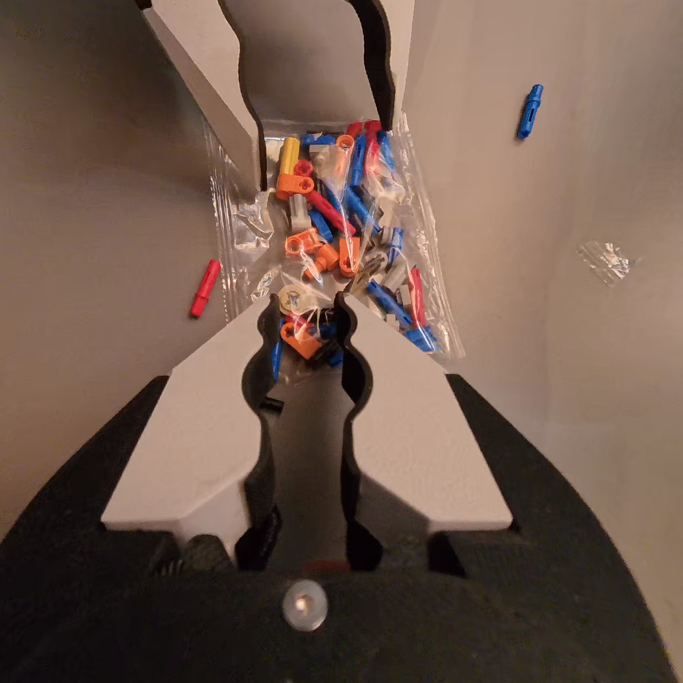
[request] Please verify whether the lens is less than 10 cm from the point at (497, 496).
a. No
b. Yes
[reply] b
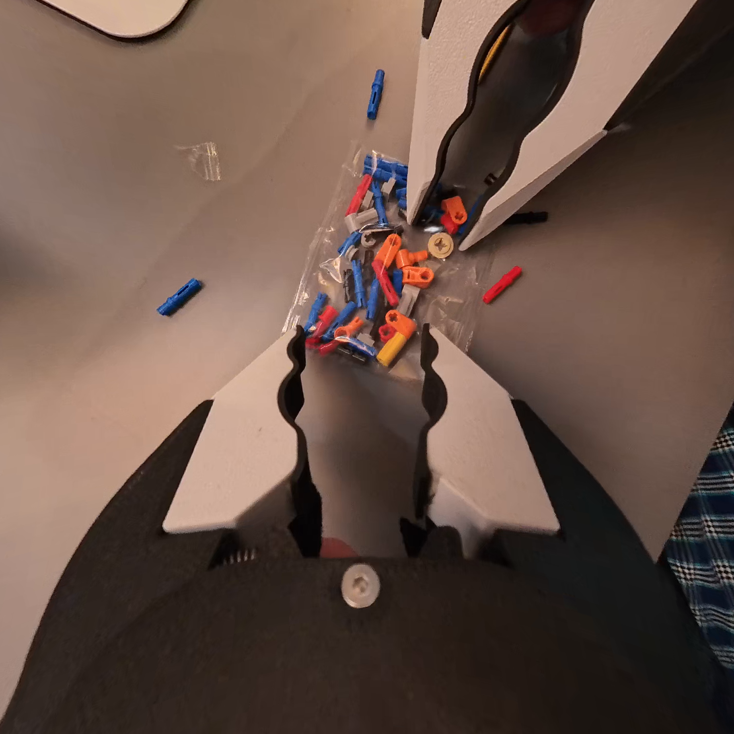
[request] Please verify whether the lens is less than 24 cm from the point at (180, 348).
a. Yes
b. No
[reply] a
